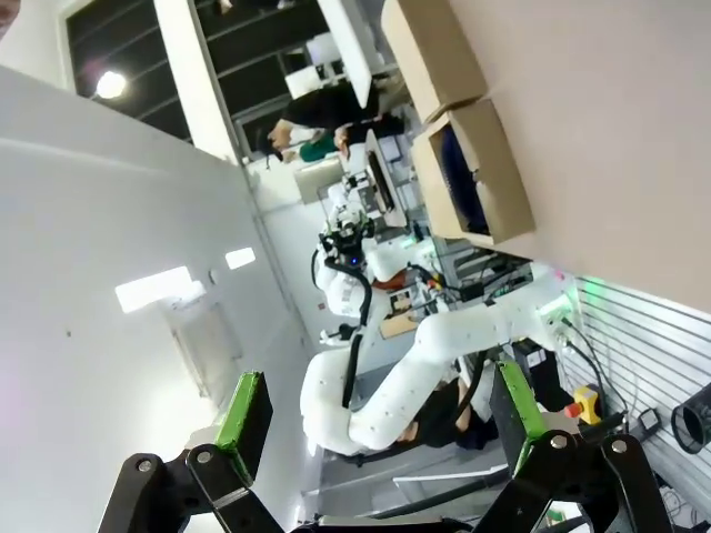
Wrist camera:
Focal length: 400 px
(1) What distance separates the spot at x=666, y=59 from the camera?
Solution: 23.4 centimeters from the camera.
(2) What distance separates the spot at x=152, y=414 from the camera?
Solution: 219.8 centimeters from the camera.
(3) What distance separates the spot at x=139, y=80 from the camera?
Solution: 457.6 centimeters from the camera.
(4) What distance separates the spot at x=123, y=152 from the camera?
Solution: 288.8 centimeters from the camera.
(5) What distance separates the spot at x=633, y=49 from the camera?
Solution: 26.7 centimeters from the camera.
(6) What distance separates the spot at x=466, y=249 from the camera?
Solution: 260.8 centimeters from the camera.
